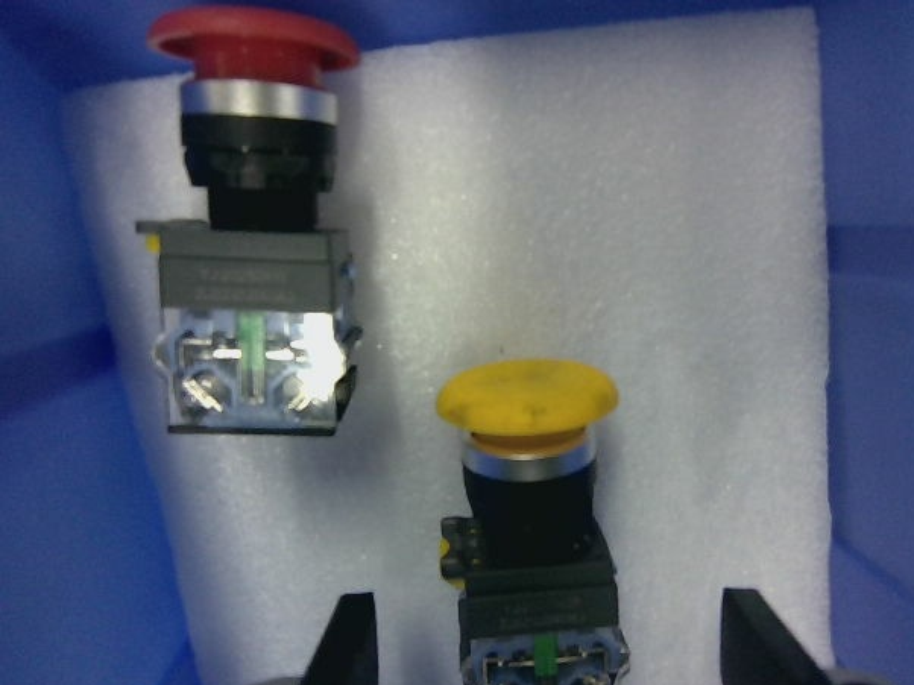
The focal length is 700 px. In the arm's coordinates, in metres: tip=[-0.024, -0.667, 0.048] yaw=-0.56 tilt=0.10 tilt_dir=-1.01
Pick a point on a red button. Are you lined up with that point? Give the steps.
Red button: pixel (255, 228)
Where the gripper would land: (544, 619)
Offset right in the picture ~ -0.057 m
Offset up in the picture ~ 0.088 m
Picture right, in the arm's axes = (cos(yaw), sin(yaw)) = (cos(-0.56), sin(-0.56)) = (0.847, -0.531)
Picture up, in the arm's axes = (-sin(yaw), cos(yaw)) = (0.531, 0.847)
Move = offset right * picture right + offset up * picture up = -0.057 * (0.847, -0.531) + 0.088 * (0.531, 0.847) = (-0.002, 0.105) m
Goal = tip + move = (-0.024, -0.667) + (-0.002, 0.105) = (-0.026, -0.562) m
Length of the move = sqrt((-0.002)**2 + 0.105**2) = 0.105 m
Lined up (within 0.02 m)? 0.105 >= 0.02, so no
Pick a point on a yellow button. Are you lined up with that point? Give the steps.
Yellow button: pixel (530, 518)
Where the gripper would land: (544, 619)
Offset right in the picture ~ -0.003 m
Offset up in the picture ~ 0.026 m
Picture right, in the arm's axes = (cos(yaw), sin(yaw)) = (cos(-0.56), sin(-0.56)) = (0.847, -0.531)
Picture up, in the arm's axes = (-sin(yaw), cos(yaw)) = (0.531, 0.847)
Move = offset right * picture right + offset up * picture up = -0.003 * (0.847, -0.531) + 0.026 * (0.531, 0.847) = (0.011, 0.024) m
Goal = tip + move = (-0.024, -0.667) + (0.011, 0.024) = (-0.013, -0.643) m
Length of the move = sqrt(0.011**2 + 0.024**2) = 0.026 m
Lined up (within 0.02 m)? 0.026 >= 0.02, so no
